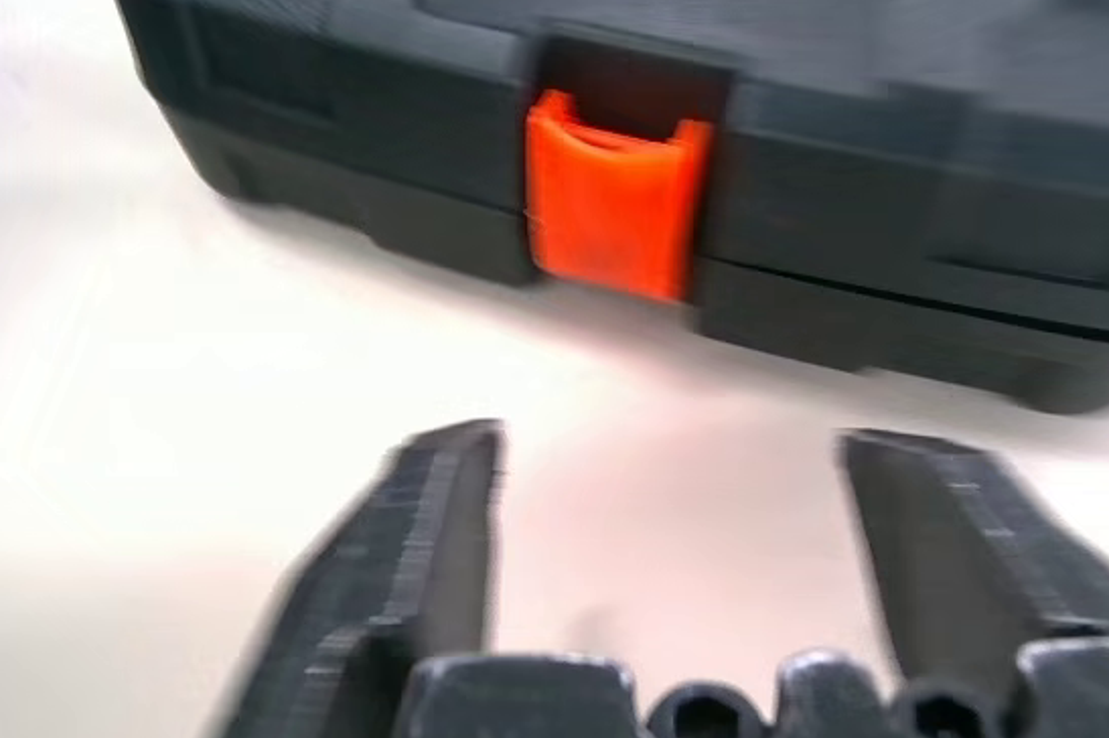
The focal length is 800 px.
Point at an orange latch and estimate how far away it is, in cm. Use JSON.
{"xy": [613, 197], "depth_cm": 13.7}
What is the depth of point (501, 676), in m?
0.06
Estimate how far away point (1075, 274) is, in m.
0.13
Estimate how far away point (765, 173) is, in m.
0.13
